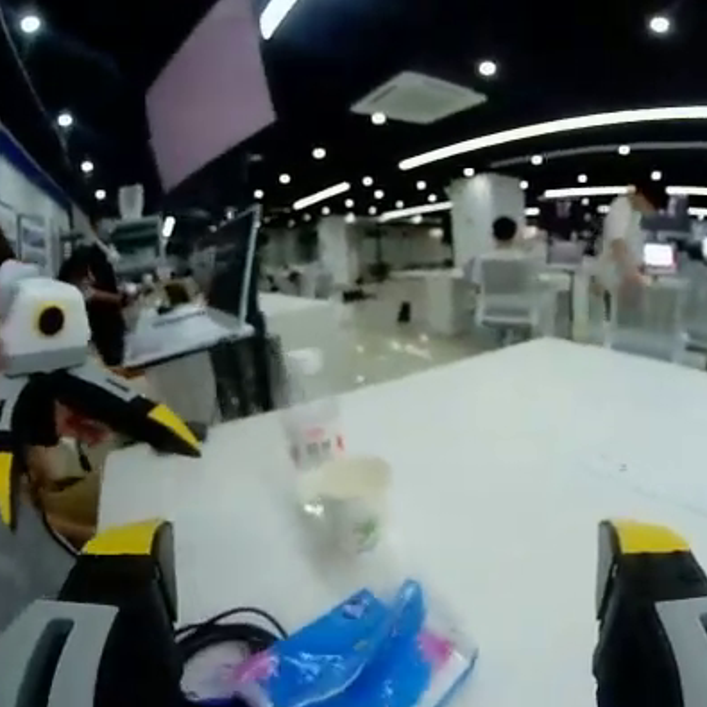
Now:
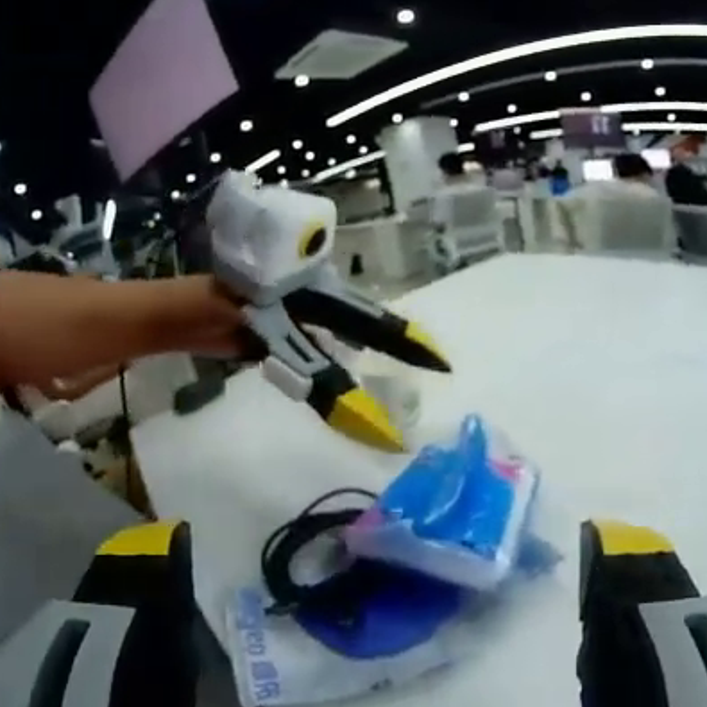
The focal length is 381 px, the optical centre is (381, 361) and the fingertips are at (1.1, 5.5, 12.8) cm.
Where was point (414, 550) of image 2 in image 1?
out of view
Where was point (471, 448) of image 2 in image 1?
[404, 616]
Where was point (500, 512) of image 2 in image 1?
[398, 706]
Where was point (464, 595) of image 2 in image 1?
out of view
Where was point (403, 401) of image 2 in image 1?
[357, 526]
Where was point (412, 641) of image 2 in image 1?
out of view
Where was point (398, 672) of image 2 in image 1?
out of view
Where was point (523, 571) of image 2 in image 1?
out of view
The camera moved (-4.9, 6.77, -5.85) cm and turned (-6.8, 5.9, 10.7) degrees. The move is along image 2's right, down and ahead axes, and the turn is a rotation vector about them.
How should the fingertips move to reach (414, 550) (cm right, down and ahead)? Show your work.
In image 1: out of view, so can't triangulate
Depth ≈ 19.3 cm
Right of the camera ≈ 1.8 cm
Down from the camera ≈ 10.5 cm
Offset = (right, down, depth) - fingertips = (1.8, 10.5, 19.3) - (1.1, 5.5, 12.8) = (0.7, 5.0, 6.5) cm
Is that point where the fingertips would close? no
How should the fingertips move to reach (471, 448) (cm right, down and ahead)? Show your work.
In image 1: (404, 616)
Lens distortion: too large to triangulate
Depth ≈ 26.3 cm
Right of the camera ≈ 6.4 cm
Down from the camera ≈ 6.2 cm
Offset = (right, down, depth) - fingertips = (6.4, 6.2, 26.3) - (1.1, 5.5, 12.8) = (5.3, 0.7, 13.5) cm
Is that point where the fingertips would close? no
